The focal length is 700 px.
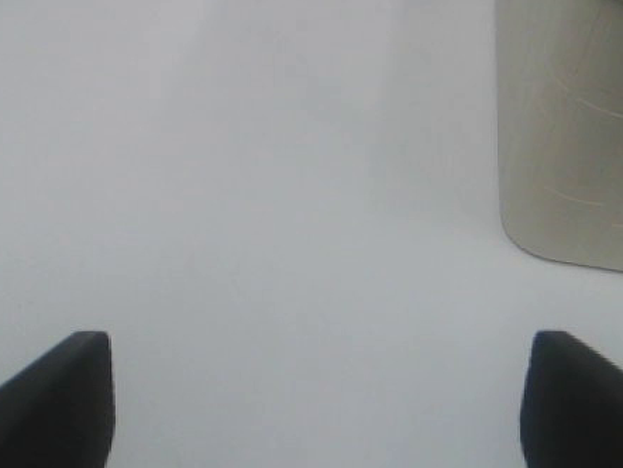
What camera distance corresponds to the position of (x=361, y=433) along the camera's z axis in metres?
0.377

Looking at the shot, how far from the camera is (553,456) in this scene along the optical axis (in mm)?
111

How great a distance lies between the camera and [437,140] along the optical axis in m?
0.519

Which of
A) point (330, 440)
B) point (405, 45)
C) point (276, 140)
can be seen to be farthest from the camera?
point (405, 45)

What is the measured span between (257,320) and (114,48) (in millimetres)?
274

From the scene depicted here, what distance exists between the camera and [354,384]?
395 mm

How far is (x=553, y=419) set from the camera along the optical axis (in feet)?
0.359

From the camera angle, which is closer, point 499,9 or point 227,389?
point 227,389

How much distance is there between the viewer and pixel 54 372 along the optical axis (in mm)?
100

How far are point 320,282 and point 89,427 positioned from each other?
1.073ft

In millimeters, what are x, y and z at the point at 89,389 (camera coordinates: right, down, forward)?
(-33, 23, 108)

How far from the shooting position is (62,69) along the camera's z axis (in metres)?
0.538

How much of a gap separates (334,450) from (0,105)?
13.45 inches

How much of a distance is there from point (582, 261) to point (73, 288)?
31.4 cm

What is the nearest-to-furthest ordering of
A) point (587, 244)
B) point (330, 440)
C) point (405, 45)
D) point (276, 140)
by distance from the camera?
1. point (330, 440)
2. point (587, 244)
3. point (276, 140)
4. point (405, 45)

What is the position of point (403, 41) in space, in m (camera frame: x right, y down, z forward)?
(0.078, -0.163, 0.590)

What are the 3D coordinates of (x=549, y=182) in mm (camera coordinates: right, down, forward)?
(137, -30, 405)

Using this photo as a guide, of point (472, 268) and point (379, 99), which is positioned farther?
point (379, 99)

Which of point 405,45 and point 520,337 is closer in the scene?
point 520,337

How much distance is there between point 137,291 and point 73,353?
0.323 meters

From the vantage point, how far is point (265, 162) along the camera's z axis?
493 mm

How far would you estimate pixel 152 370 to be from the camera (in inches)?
15.43
